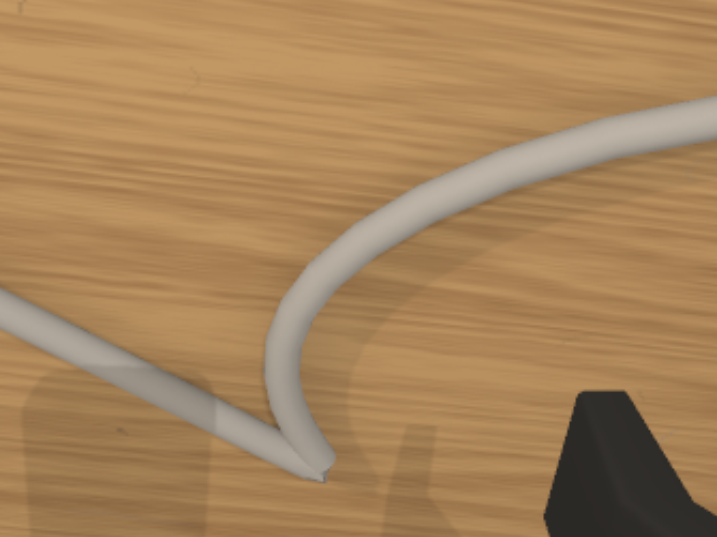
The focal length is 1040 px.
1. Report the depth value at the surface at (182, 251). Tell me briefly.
7.0 inches.
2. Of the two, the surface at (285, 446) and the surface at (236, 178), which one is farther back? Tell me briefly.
The surface at (285, 446) is more distant.
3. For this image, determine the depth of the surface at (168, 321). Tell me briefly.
7.3 inches.
